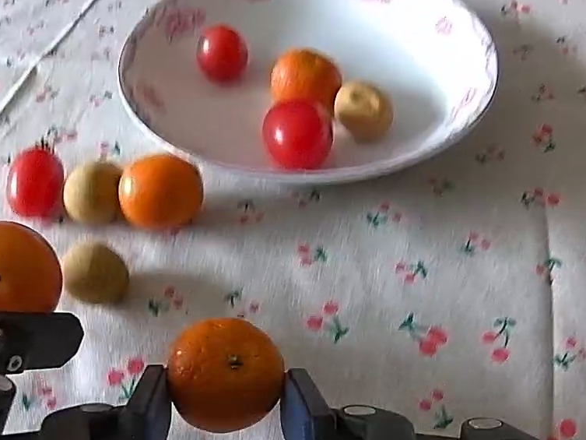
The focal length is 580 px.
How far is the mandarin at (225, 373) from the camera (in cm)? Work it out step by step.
Actual size ≈ 2.7 cm
Opposite edges: (217, 317), (235, 430)
Apparent size = √((235 − 217)² + (430 − 317)²) = 114 px
Distance = focal length × actual size / apparent size = 580 × 2.7 / 114 = 13.7 cm
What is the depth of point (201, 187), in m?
0.229
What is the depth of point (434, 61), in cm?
26.4
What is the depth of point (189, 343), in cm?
13.3
